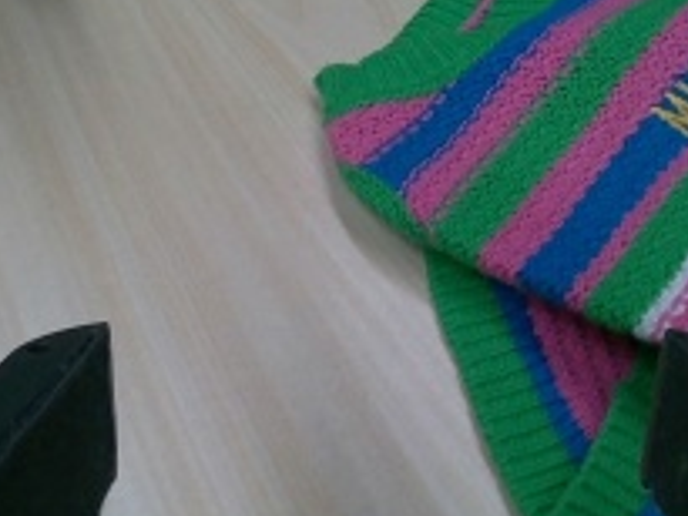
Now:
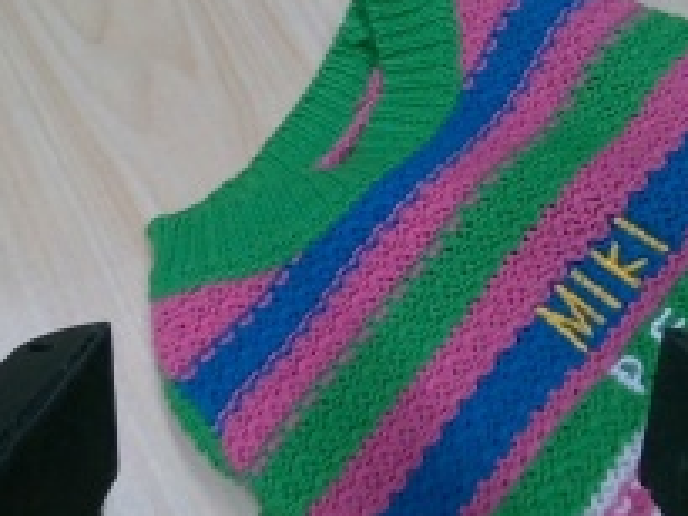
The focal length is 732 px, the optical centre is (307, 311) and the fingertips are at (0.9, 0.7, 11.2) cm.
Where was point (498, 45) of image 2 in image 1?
out of view
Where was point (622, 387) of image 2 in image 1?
out of view
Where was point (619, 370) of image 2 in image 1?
out of view
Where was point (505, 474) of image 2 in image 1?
[644, 208]
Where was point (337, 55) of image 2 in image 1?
out of view
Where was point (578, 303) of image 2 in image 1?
[684, 104]
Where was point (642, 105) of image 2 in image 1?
out of view
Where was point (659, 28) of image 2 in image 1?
out of view
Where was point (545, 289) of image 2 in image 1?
[658, 94]
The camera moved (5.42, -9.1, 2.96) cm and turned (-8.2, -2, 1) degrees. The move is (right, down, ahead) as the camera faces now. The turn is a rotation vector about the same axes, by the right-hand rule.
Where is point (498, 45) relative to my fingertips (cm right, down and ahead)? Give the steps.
Same point in image 1: out of view, so can't triangulate
Estimated depth ≈ 20.0 cm
Right of the camera = (x - centre x) * depth / focal length = (498 - 307) * 20.0 / 732 = 5.2 cm
Down from the camera = (y - centre y) * depth / focal length = (45 - 311) * 20.0 / 732 = -7.3 cm
Offset = (right, down, depth) - fingertips = (5.2, -7.3, 20.0) - (0.9, 0.7, 11.2) = (4.3, -8.0, 8.8) cm
Between the fingers? no
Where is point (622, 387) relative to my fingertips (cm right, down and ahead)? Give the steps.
Same point in image 1: out of view, so can't triangulate
Estimated depth ≈ 16.1 cm
Right of the camera = (x - centre x) * depth / focal length = (622 - 307) * 16.1 / 732 = 6.9 cm
Down from the camera = (y - centre y) * depth / focal length = (387 - 311) * 16.1 / 732 = 1.7 cm
Offset = (right, down, depth) - fingertips = (6.9, 1.7, 16.1) - (0.9, 0.7, 11.2) = (6.0, 1.0, 4.9) cm
Between the fingers? no
